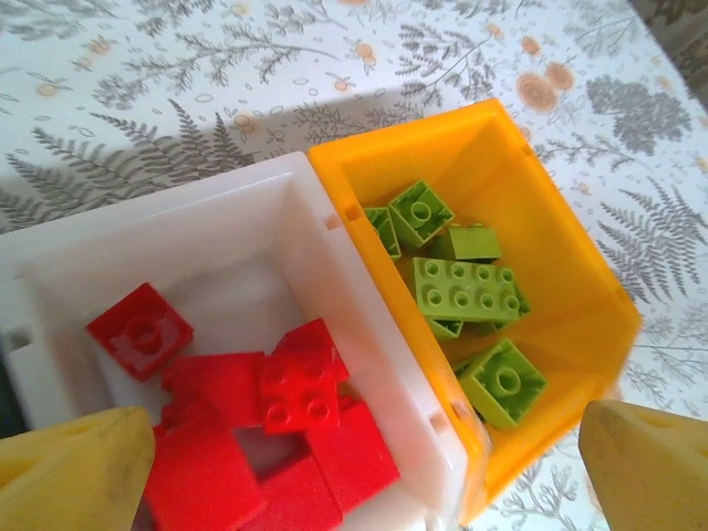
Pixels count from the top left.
Operator: Which one is closer to the lens, the point at (x=592, y=378) or the point at (x=469, y=471), in this image?
Robot: The point at (x=469, y=471)
Operator: Which one is closer to the lens, the point at (x=73, y=305) or the orange-yellow bin at (x=553, y=278), in this image?
Robot: The point at (x=73, y=305)
Operator: Which one is closer to the lens, the white bin at (x=333, y=267) or the point at (x=631, y=23), in this image?
Robot: The white bin at (x=333, y=267)
Operator: Which one is closer to the lens, the point at (x=512, y=297) or the point at (x=18, y=470), in this image?
Robot: The point at (x=18, y=470)
Operator: What's the camera's distance to the point at (x=60, y=406)? Round it.
Robot: ~13 centimetres
